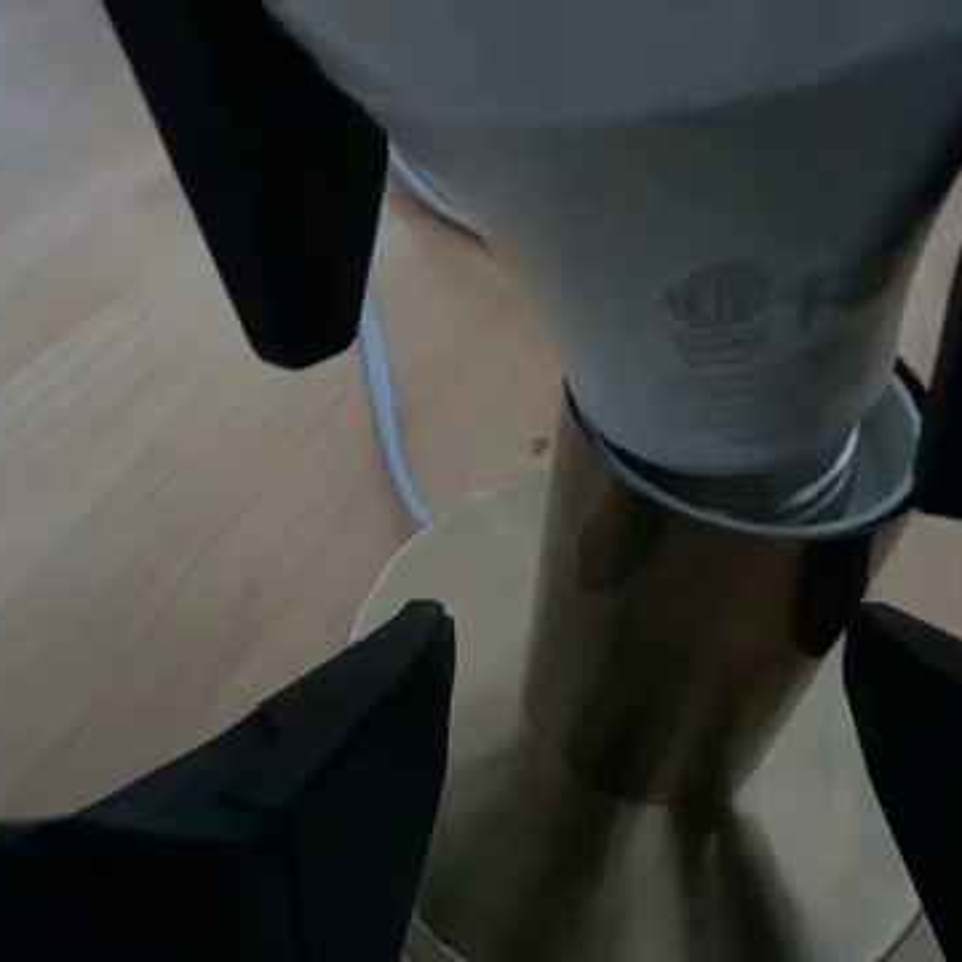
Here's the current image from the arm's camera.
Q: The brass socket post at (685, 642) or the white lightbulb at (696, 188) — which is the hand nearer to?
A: The brass socket post
